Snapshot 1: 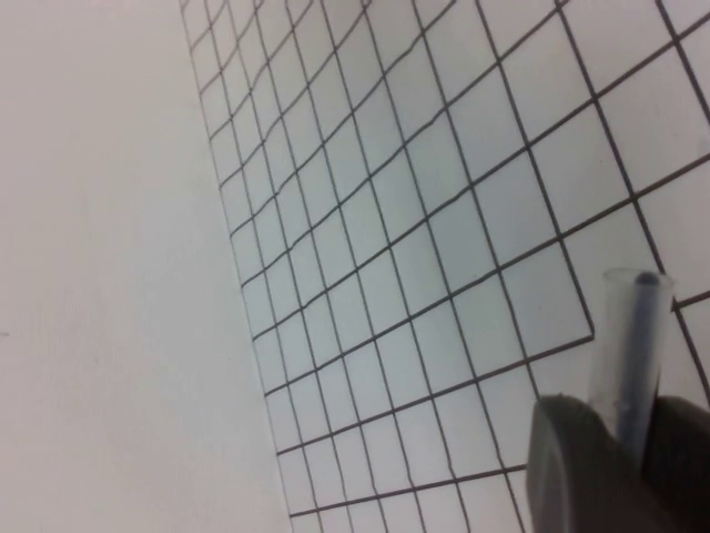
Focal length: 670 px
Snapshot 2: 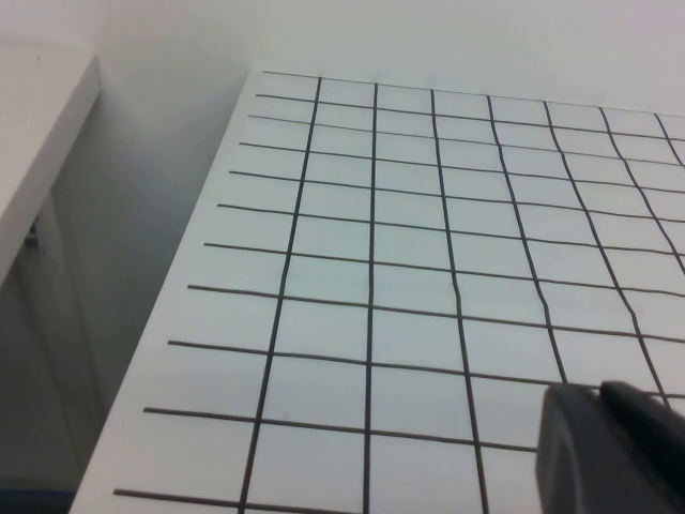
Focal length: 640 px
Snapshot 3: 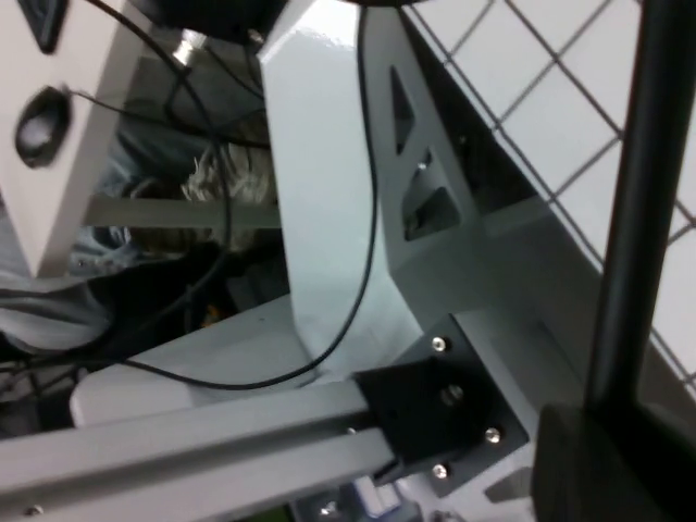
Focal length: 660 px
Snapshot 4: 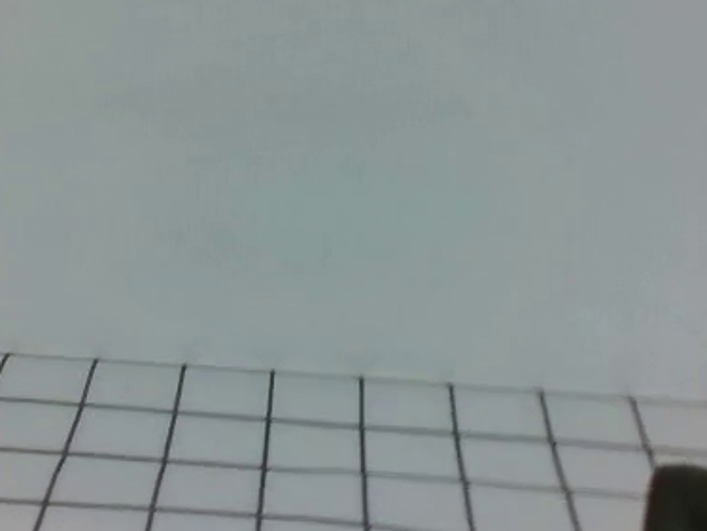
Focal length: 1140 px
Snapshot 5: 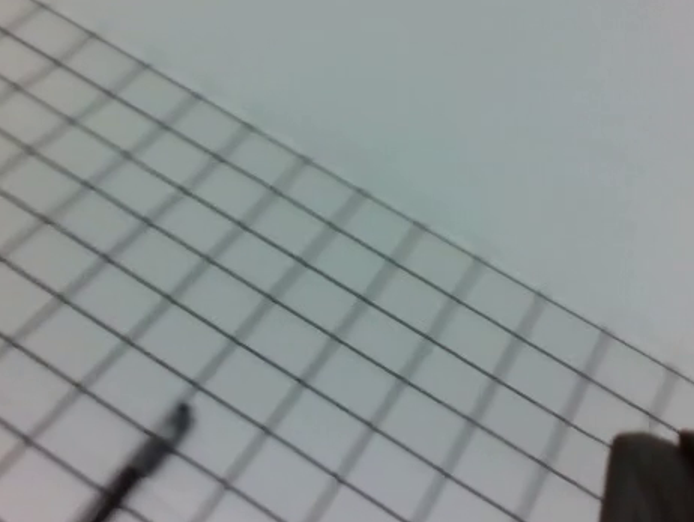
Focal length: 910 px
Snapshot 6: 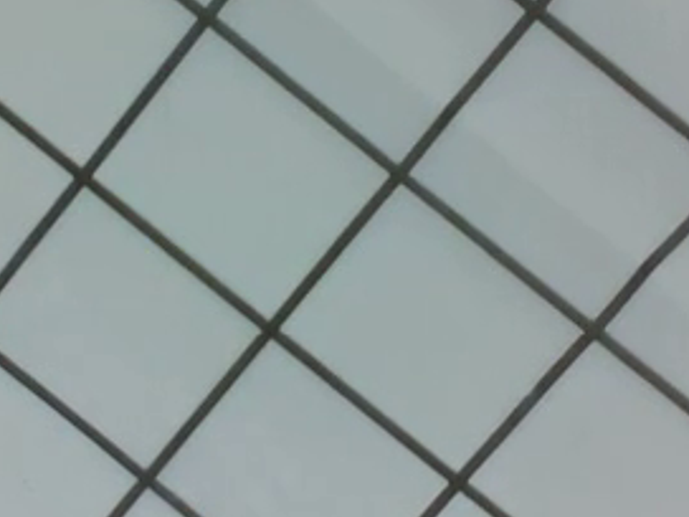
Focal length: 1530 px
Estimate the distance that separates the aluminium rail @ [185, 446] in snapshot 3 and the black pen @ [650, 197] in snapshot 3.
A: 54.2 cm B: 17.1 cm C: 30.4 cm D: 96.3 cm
B
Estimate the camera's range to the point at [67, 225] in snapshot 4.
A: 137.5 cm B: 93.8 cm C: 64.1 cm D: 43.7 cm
C
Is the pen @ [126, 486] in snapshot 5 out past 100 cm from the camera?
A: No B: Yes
A
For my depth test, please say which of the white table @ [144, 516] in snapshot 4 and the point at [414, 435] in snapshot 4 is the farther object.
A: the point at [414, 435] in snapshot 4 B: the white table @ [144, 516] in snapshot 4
A
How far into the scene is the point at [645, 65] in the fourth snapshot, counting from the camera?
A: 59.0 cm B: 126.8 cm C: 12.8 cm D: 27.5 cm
A
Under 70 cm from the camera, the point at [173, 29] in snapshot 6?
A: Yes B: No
A
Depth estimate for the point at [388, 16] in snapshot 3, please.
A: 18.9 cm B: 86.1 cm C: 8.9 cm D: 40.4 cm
D
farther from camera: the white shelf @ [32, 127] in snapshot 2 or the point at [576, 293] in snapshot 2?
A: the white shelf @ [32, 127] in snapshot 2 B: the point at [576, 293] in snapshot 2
A
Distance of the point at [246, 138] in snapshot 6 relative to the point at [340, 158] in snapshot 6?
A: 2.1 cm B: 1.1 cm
A
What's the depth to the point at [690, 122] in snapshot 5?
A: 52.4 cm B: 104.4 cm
A
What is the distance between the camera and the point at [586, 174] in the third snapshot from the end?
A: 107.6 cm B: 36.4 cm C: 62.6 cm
C
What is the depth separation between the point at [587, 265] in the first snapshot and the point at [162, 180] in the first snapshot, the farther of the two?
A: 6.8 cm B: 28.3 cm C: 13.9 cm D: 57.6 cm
B
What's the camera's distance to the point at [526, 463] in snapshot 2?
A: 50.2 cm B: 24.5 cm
B
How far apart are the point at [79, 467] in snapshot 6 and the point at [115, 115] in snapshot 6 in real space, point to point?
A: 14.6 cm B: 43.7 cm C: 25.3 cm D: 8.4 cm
D
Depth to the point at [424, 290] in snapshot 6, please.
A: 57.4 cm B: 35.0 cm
B
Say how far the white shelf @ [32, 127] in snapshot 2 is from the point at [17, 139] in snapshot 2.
1.3 cm
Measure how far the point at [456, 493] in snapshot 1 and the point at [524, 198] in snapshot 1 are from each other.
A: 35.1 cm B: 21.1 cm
B
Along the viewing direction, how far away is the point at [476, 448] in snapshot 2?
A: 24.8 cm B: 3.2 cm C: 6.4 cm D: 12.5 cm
A
